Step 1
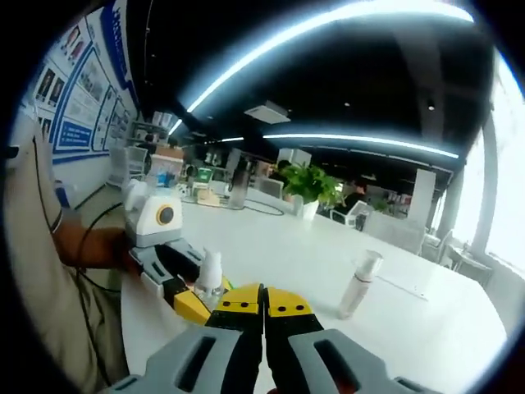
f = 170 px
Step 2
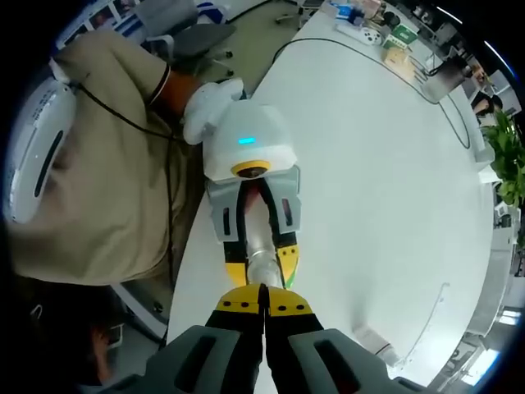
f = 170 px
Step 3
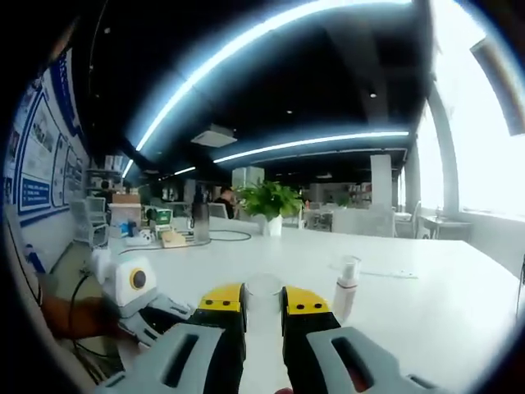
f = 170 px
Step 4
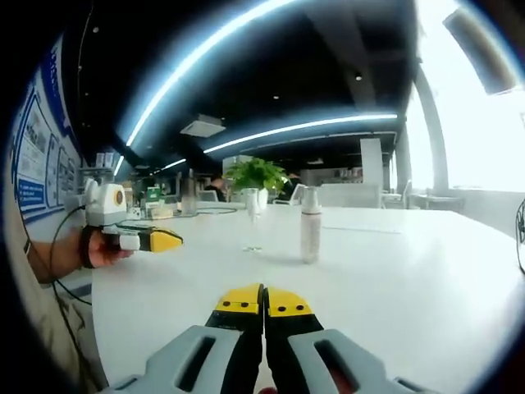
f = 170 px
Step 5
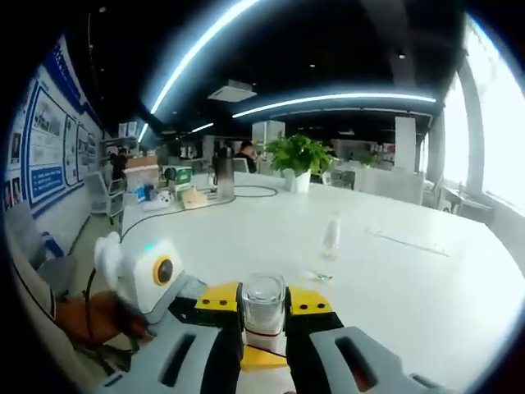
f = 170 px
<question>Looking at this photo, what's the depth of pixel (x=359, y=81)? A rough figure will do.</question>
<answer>242 cm</answer>
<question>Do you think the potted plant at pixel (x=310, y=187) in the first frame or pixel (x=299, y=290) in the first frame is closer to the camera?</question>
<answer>Pixel (x=299, y=290) in the first frame</answer>
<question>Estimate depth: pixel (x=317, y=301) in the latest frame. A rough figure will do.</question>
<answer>8 cm</answer>
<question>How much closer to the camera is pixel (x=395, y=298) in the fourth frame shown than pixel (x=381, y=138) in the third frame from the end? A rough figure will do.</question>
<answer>349 cm</answer>
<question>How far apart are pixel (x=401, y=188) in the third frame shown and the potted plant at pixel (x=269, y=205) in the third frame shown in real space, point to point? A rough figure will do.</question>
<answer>552 cm</answer>
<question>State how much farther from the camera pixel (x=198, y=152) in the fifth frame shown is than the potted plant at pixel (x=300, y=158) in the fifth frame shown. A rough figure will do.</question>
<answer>424 cm</answer>
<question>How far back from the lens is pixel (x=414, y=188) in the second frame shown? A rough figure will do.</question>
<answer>26 cm</answer>
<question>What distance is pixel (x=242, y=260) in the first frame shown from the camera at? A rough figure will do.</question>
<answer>37 cm</answer>
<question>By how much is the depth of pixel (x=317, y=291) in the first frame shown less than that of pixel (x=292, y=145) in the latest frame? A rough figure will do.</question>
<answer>52 cm</answer>
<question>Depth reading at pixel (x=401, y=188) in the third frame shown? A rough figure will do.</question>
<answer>448 cm</answer>
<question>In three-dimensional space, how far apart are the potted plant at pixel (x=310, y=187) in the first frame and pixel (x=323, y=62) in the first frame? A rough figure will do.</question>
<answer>220 cm</answer>
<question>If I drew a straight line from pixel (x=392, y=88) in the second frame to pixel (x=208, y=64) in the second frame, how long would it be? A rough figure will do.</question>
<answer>141 cm</answer>
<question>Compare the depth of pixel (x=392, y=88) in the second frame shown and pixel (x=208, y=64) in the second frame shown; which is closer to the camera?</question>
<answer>Pixel (x=392, y=88) in the second frame shown</answer>
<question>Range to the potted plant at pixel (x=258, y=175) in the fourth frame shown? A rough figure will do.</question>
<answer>95 cm</answer>
